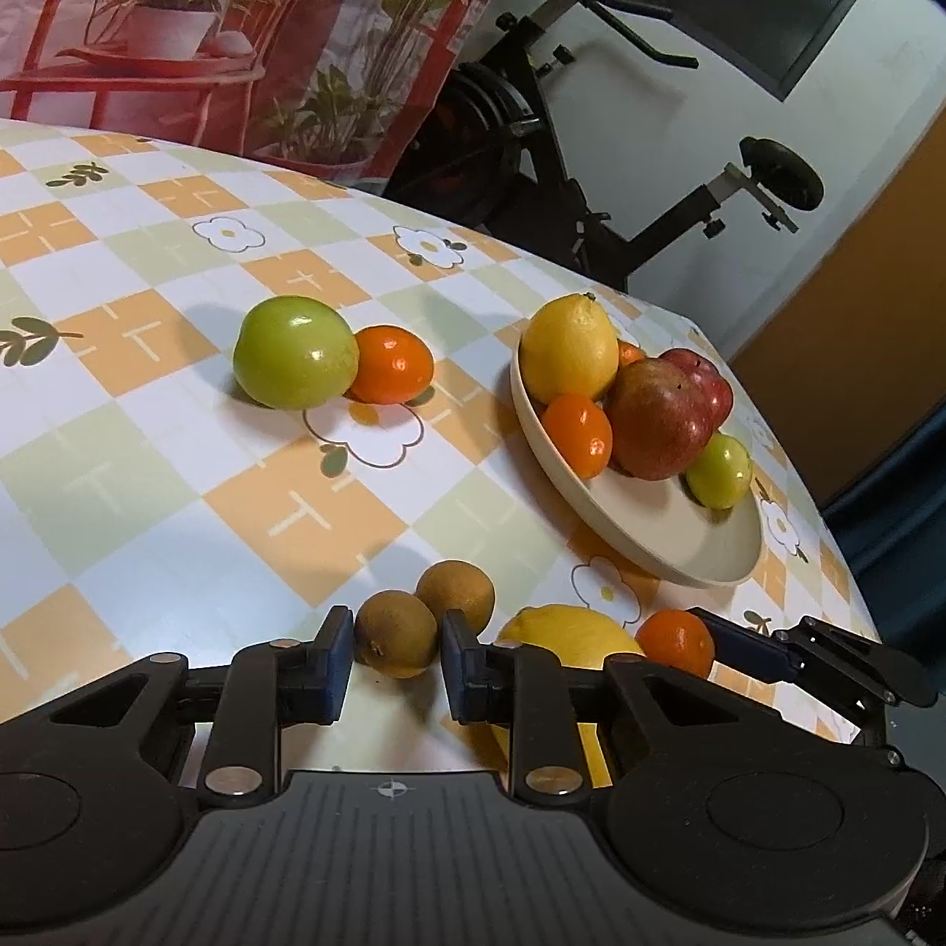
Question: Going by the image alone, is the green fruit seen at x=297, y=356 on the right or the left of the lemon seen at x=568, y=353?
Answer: Left.

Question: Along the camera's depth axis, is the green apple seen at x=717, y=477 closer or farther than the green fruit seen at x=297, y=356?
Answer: Farther.

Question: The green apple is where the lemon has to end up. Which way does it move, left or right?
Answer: Right.

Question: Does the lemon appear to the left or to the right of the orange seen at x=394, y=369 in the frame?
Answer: Right.

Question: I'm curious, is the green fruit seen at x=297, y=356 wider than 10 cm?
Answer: No.

